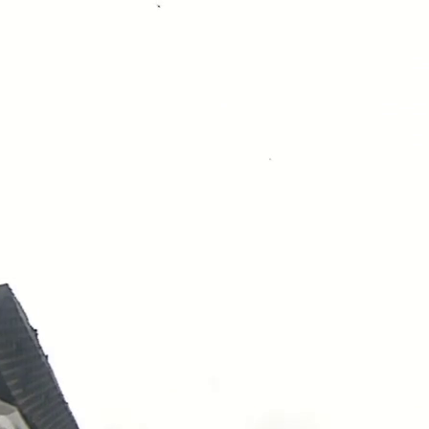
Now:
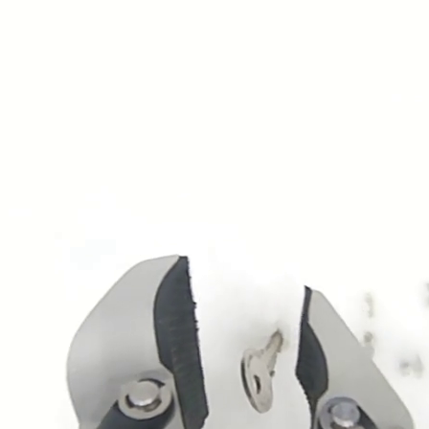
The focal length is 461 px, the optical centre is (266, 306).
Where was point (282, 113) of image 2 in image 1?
[315, 333]
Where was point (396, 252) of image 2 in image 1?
[388, 421]
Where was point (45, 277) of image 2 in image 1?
[166, 428]
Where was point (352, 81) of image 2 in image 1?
[358, 315]
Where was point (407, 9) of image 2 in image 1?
[391, 272]
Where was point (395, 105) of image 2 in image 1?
[385, 329]
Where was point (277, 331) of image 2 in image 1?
out of view
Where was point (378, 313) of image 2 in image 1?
out of view
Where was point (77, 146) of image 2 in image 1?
[193, 350]
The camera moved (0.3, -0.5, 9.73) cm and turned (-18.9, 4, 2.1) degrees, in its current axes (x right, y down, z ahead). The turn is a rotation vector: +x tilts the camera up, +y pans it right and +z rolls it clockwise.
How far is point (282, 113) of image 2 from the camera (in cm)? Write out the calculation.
Match in image 1: (315, 333)
Lens distortion: small
Corrected for the turn = (315, 333) rotated by (18.9, -4, -2.1) degrees = (282, 177)
Shift in y = 177 - 113 = 64 px
Pixels from centre = 177 - 306 = -129 px
Depth = (focal length · move down - pixels from centre · move ahead) / shift = (461 · (-0.5) - (-129) · 9.73) / 64 = (-230.5 - (-1255.17)) / 64 = 1024.67 / 64 = 16.0 cm
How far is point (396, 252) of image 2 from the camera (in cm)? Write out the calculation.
Match in image 1: (388, 421)
Lens distortion: small
Corrected for the turn = (388, 421) rotated by (18.9, -4, -2.1) degrees = (353, 262)
Shift in x = 353 - 396 = -43 px
Pixels from centre = 353 - 266 = 87 px
Depth = (focal length · move right - pixels from centre · move ahead) / shift = (461 · 0.3 - 87 · 9.73) / (-43) = (138.3 - 846.51) / (-43) = -708.21 / (-43) = 16.5 cm
